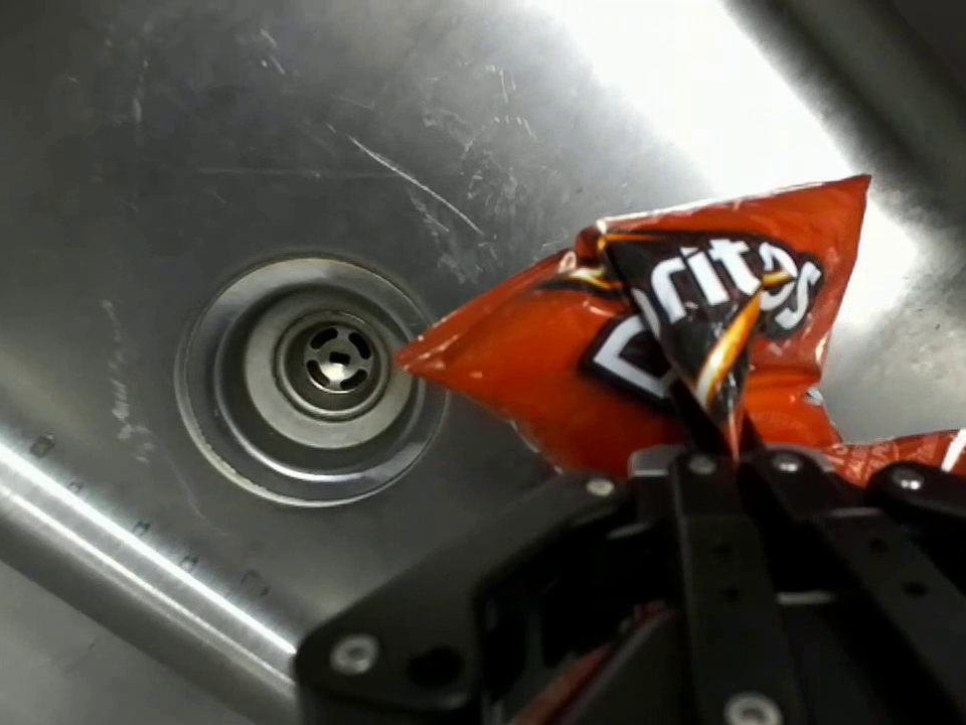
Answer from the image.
What's the distance from my viewpoint to the basin? [inches] Format: JSON
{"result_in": 12.1}
Can you estimate how wide the round drain near column 314, row 421 actually is? [inches] Format: JSON
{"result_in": 4.5}
How far is the round drain near column 314, row 421 from me, looking through this camera? [inches] Format: JSON
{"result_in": 14.1}
